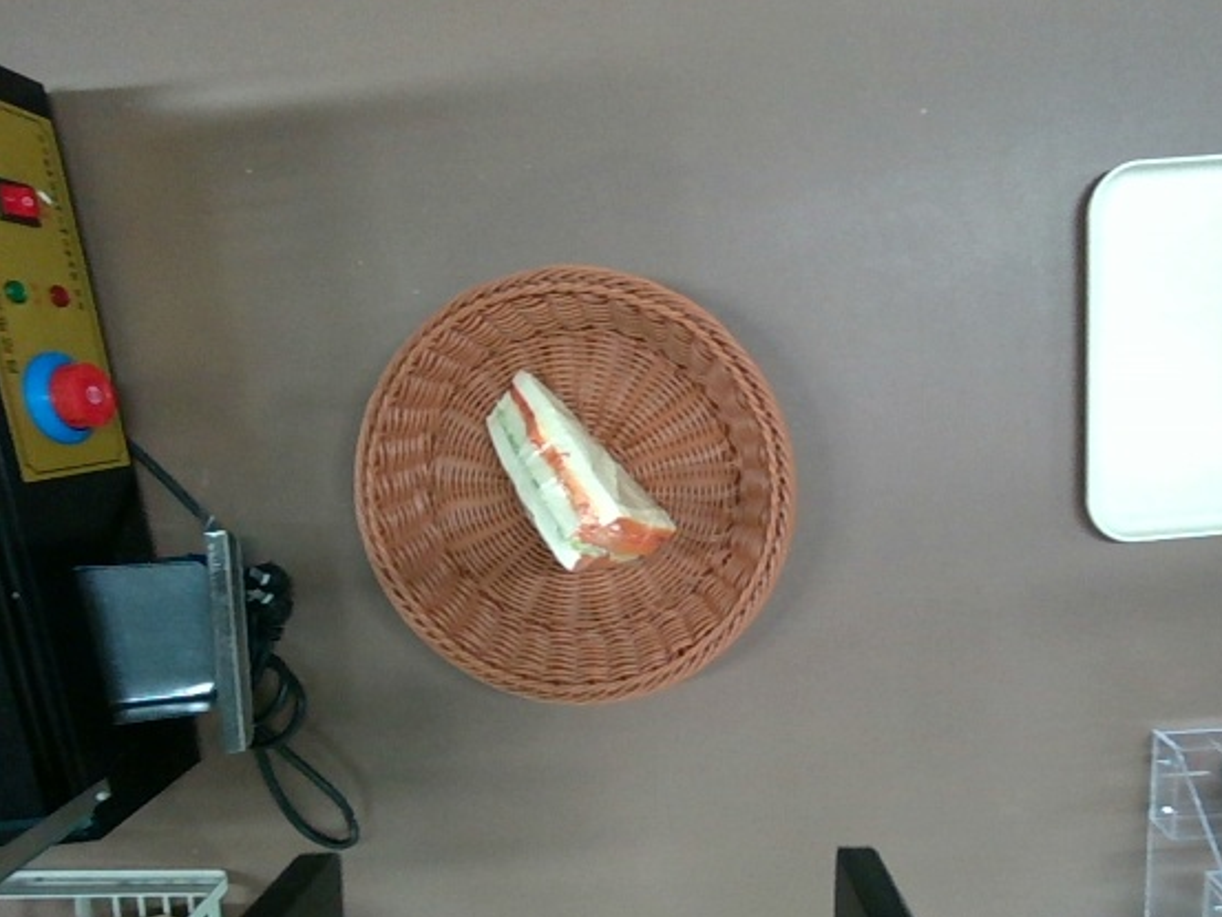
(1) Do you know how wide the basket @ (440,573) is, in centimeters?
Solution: 29.5 cm
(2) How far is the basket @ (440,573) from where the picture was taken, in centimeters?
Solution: 61.0 cm
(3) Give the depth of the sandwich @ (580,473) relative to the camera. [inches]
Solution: 20.4 in
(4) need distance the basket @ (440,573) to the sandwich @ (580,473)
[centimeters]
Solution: 16.0 cm
